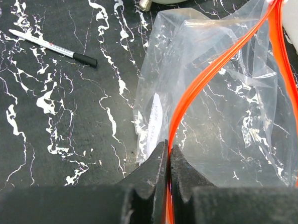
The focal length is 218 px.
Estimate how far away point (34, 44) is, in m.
0.38
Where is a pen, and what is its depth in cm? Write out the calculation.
Position in the image: (53, 47)
Edge pixels: (10, 32), (97, 64)
Apparent span = √((97 − 10)² + (64 − 32)²) = 93 px
Actual span ≈ 16.2 cm
Depth = focal length × actual span / apparent span = 218 × 16.2 / 93 = 38.0 cm
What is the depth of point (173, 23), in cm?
42.7
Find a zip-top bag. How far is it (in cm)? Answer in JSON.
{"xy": [223, 124], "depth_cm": 38.1}
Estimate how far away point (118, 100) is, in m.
0.37
